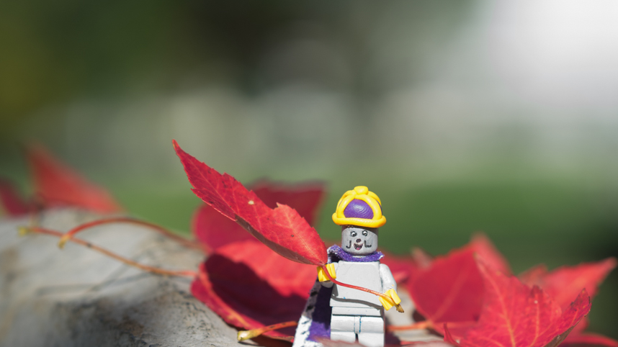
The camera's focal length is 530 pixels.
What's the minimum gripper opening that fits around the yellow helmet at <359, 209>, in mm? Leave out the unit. 12
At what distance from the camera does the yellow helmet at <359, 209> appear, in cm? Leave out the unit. 14.3
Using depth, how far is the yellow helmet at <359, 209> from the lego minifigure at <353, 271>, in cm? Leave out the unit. 1.7
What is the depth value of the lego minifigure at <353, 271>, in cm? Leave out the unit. 14.4
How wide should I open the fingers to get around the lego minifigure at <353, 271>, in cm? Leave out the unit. 2.2
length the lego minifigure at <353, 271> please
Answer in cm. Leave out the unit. 4.1
